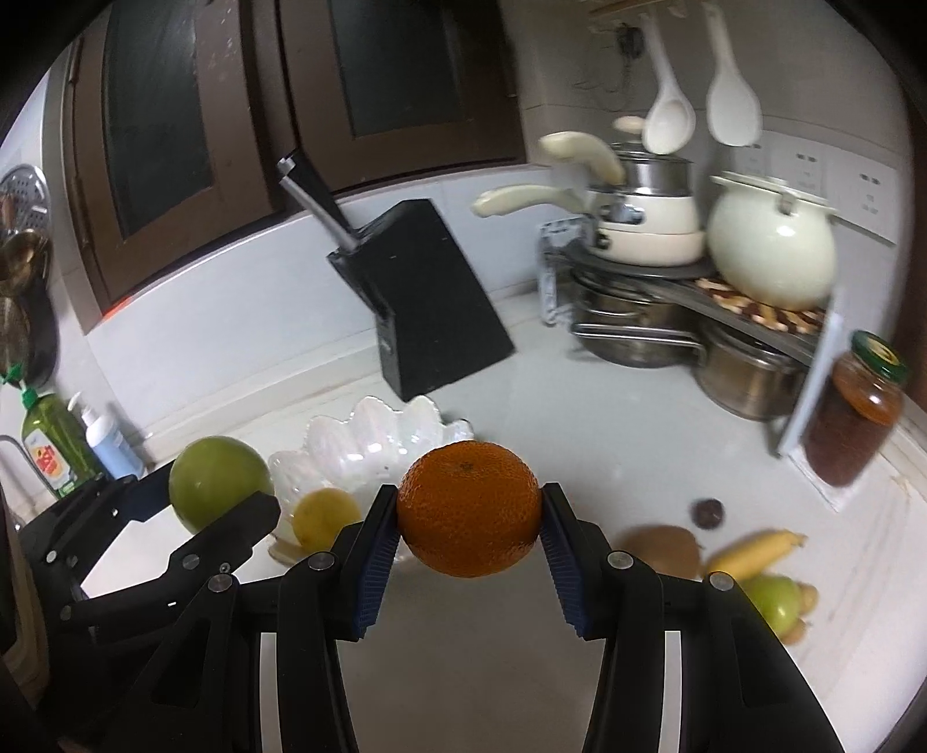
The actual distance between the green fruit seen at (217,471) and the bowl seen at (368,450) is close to 23.2 centimetres.
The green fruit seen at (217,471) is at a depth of 11.5 centimetres.
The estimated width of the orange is 4.4 centimetres.
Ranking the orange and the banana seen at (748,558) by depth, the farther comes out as the banana.
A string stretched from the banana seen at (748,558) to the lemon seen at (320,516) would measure 32.4 centimetres.
